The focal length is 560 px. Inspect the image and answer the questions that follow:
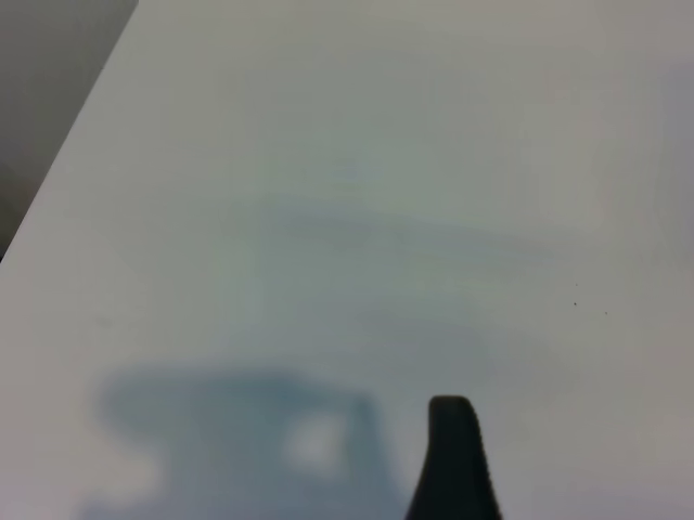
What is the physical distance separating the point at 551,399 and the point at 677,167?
0.162 m

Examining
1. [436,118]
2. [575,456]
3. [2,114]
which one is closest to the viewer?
[575,456]

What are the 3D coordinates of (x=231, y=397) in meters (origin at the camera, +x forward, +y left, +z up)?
(0.236, 0.051, -0.064)

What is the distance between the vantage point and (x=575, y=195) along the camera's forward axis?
0.980 ft

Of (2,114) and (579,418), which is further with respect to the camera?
(2,114)

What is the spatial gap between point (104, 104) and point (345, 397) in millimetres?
220

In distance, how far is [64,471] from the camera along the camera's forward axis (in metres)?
0.219

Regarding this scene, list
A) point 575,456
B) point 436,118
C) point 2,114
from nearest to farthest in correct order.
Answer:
1. point 575,456
2. point 436,118
3. point 2,114

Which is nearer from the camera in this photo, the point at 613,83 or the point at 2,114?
the point at 613,83

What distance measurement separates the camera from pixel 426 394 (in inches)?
9.43

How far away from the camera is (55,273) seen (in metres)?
0.265

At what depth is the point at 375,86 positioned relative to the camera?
1.111 ft

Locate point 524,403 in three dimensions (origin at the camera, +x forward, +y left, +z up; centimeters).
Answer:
(24.0, -7.3, -6.7)

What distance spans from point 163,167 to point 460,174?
0.525 ft

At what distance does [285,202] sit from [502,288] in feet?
0.384

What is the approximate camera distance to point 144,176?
29.8 centimetres

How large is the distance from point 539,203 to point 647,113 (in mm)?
103

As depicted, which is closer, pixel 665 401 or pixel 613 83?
pixel 665 401

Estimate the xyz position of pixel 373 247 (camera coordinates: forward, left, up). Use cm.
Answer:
(27.8, -1.0, -0.1)

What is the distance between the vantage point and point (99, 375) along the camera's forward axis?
0.239 metres

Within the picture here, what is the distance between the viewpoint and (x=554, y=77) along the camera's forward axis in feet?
1.139

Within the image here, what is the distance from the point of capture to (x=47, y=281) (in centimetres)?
26.3

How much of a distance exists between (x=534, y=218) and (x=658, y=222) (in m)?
0.065
